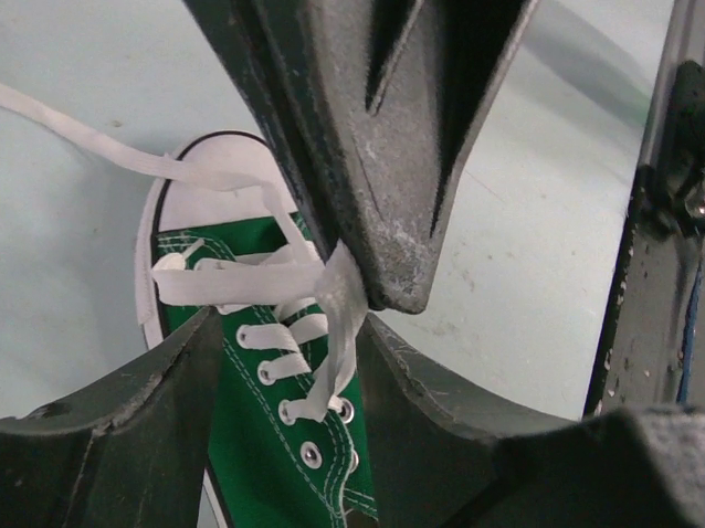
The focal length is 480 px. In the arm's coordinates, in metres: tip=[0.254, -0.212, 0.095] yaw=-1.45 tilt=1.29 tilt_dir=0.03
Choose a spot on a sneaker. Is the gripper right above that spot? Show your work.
Sneaker: at (224, 249)
Where the gripper would land: (283, 320)
Gap right in the image ≈ -0.013 m
Gap up in the image ≈ 0.042 m
Image right, in the arm's axes = (cos(yaw), sin(yaw)) = (cos(-1.45), sin(-1.45)) = (0.121, -0.993)
Image up, in the arm's axes = (-sin(yaw), cos(yaw)) = (0.993, 0.121)
Move = gap right × image right + gap up × image up = -0.013 × (0.121, -0.993) + 0.042 × (0.993, 0.121) = (0.040, 0.018) m
New position = tip + move = (0.254, -0.212) + (0.040, 0.018) = (0.294, -0.194) m
Length of the move = √(0.040² + 0.018²) = 0.044 m
Lined up (within 0.02 m)? 0.044 ≥ 0.02, so no
